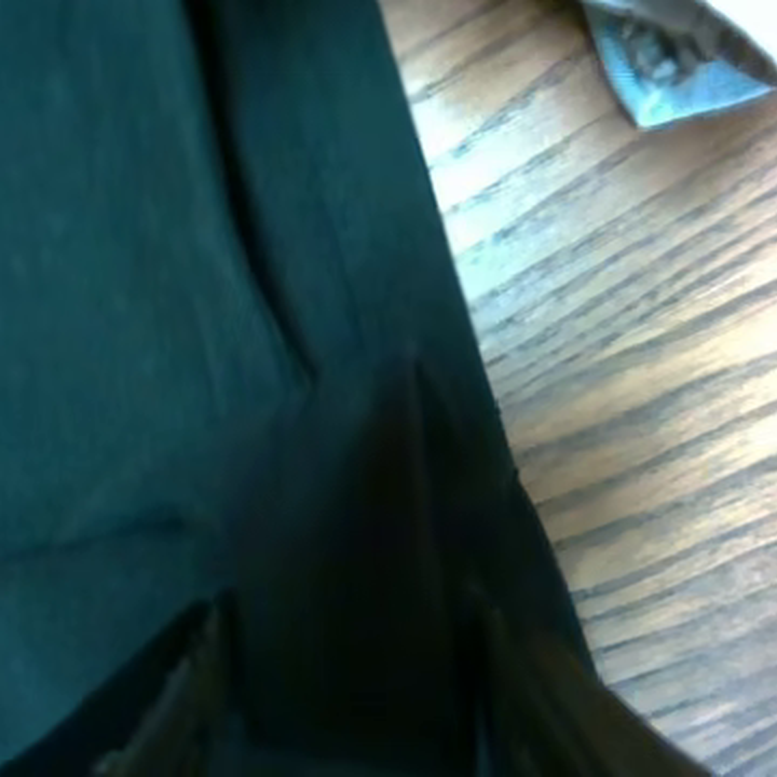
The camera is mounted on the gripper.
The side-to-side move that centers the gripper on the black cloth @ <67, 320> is 57 millimeters left.
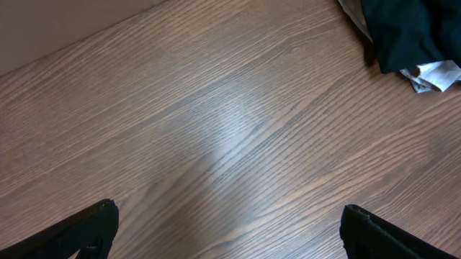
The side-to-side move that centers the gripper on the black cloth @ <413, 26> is 256 millimeters right.
